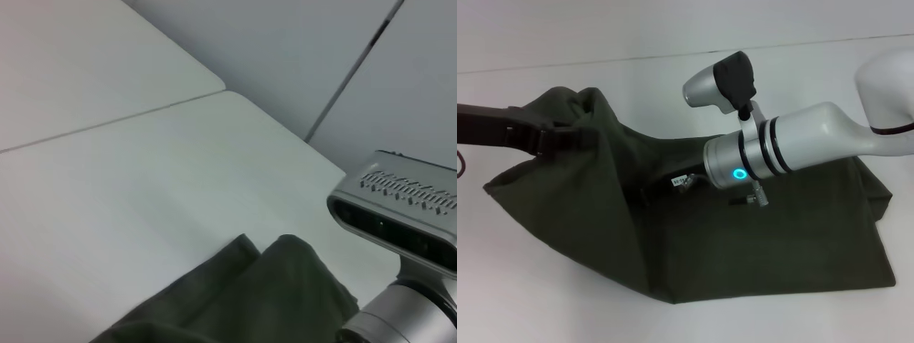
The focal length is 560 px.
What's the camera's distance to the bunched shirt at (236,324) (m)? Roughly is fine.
Its depth is about 0.47 metres.
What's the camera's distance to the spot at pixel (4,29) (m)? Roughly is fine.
Its depth is about 0.69 metres.
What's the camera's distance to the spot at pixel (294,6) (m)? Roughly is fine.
Its depth is about 0.85 metres.
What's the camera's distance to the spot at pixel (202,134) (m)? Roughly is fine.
Its depth is about 0.72 metres.
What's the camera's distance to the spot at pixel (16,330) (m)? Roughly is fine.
Its depth is about 0.37 metres.
